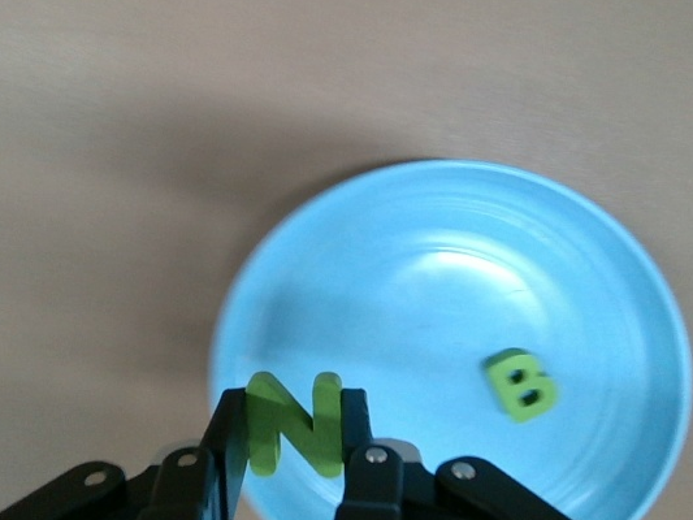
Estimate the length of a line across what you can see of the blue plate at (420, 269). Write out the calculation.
Actual size ≈ 18.4 cm
Edge pixels: (259, 247), (690, 400)
Size in the image = √((690 - 259)² + (400 - 247)²) = 457 px
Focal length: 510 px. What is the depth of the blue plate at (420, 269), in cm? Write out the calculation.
Distance = focal length · actual size / size in the image = 510 · 18.4 / 457 = 20.5 cm
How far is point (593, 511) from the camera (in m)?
0.215
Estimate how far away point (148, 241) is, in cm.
23.5
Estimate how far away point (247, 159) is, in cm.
22.6
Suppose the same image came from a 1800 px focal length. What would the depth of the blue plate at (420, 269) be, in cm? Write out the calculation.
Distance = focal length · actual size / size in the image = 1800 · 18.4 / 457 = 72.5 cm
